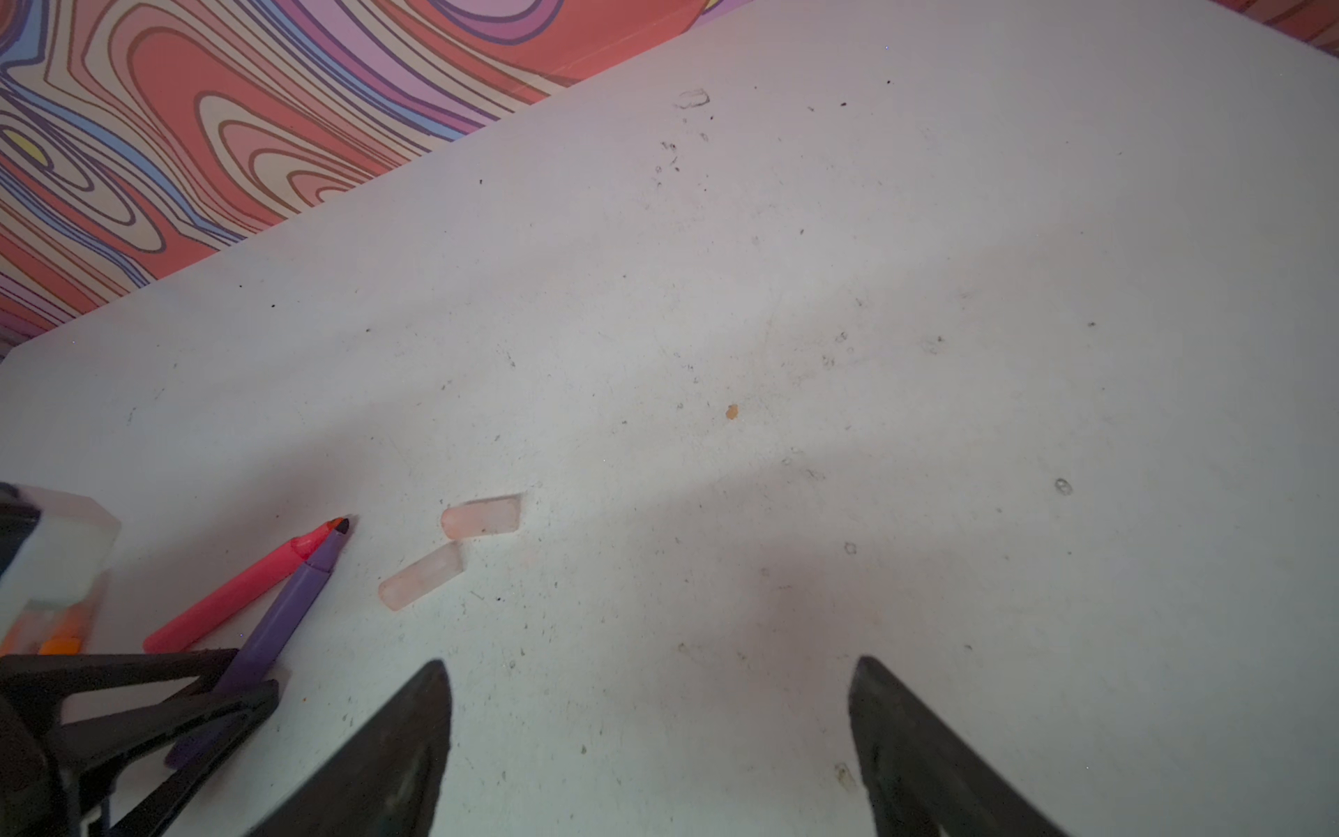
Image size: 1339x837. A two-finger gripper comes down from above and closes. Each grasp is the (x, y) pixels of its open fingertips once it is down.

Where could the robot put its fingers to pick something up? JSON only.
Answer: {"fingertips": [[457, 480], [459, 625]]}

